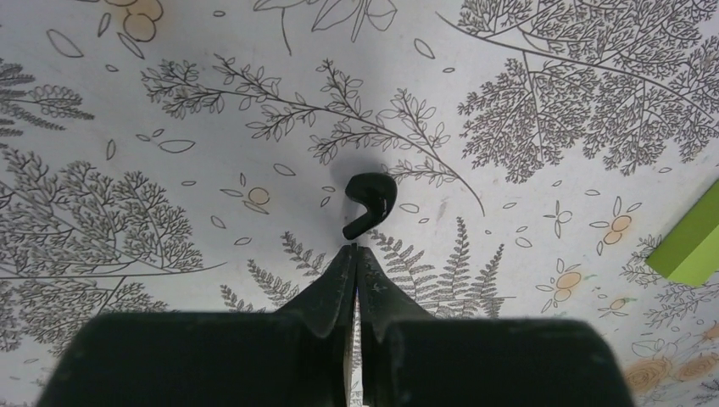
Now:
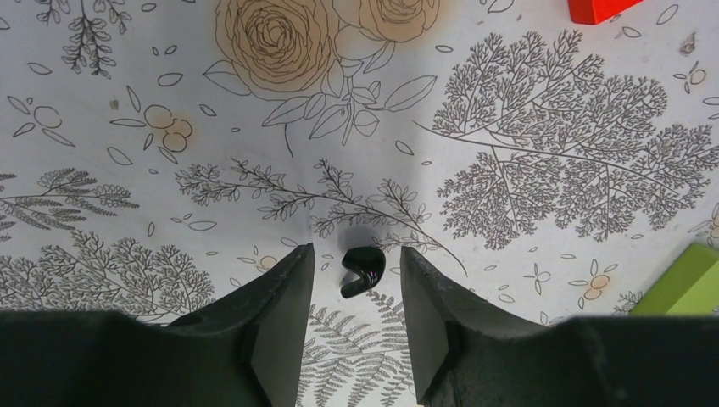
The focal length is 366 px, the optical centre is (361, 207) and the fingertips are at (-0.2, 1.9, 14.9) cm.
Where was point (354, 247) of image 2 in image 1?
[361, 174]
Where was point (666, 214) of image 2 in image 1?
[698, 144]
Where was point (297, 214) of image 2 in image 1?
[294, 132]
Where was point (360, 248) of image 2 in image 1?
[369, 175]
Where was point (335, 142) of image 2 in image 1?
[343, 37]
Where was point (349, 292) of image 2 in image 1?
[353, 231]
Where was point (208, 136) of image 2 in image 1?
[183, 20]
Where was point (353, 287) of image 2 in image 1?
[358, 225]
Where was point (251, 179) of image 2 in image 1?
[238, 83]
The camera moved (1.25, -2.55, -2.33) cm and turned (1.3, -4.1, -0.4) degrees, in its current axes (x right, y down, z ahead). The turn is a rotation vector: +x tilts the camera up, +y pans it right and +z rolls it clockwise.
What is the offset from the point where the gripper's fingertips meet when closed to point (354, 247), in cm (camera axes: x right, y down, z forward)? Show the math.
In image 1: (361, 174)
Lens distortion: small
Without the rotation = (361, 174) rotated by (-1.3, 4.1, 0.4) degrees = (387, 182)
Disparity in y = 182 - 247 = -65 px
Pixels from centre = 182 - 207 = -25 px
Depth = (focal length * move down - pixels from centre * move ahead) / disparity = (366 * (-2.55) - (-25) * (-2.33)) / (-65) = (-933.3 - 58.25) / (-65) = -991.55 / (-65) = 15.3 cm
Right of the camera = (x - centre x) * depth / focal length = (354 - 361) * 15.3 / 366 = -0.3 cm
Down from the camera = (y - centre y) * depth / focal length = (247 - 207) * 15.3 / 366 = 1.7 cm
From the fingertips = (right, down, depth) - fingertips = (-0.3, 1.7, 15.3) - (-0.2, 1.9, 14.9) = (-0.1, -0.2, 0.4) cm
Between the fingers? yes
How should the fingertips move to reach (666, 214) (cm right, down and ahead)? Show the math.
In image 1: (698, 144)
Lens distortion: small
Without the rotation = (698, 144) rotated by (-1.3, 4.1, 0.4) degrees = (749, 151)
Disparity in x = 749 - 666 = 83 px
Pixels from centre = 749 - 361 = 388 px
Depth = (focal length * move right - pixels from centre * move ahead) / disparity = (366 * 1.25 - 388 * (-2.33)) / 83 = (457.5 - (-904.04)) / 83 = 1361.54 / 83 = 16.4 cm
Right of the camera ≈ 13.9 cm
Down from the camera ≈ 0.3 cm
From the fingertips = (right, down, depth) - fingertips = (13.9, 0.3, 16.4) - (-0.2, 1.9, 14.9) = (14.1, -1.6, 1.5) cm
Between the fingers? no
